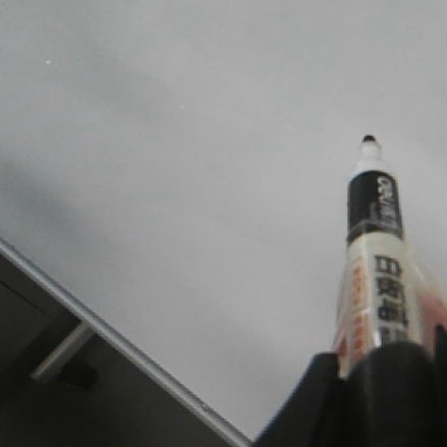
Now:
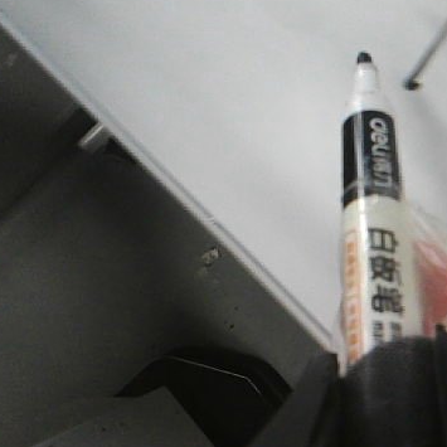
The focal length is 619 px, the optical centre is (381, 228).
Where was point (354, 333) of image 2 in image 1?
moved
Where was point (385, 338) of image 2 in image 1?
moved
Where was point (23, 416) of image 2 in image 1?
out of view
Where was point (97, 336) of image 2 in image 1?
out of view
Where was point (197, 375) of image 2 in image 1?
out of view
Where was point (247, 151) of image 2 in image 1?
[242, 335]
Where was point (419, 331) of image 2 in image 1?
moved
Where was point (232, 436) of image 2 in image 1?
out of view
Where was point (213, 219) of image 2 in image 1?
[205, 405]
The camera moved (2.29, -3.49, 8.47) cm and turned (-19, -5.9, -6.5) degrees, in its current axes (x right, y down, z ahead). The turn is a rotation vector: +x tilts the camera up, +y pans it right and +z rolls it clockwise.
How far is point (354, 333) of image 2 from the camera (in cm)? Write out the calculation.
In image 1: it moved, so can't triangulate
Depth by eye ~ 11.5 cm
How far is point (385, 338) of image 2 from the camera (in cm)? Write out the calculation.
In image 1: it moved, so can't triangulate
Depth by eye ~ 11.2 cm
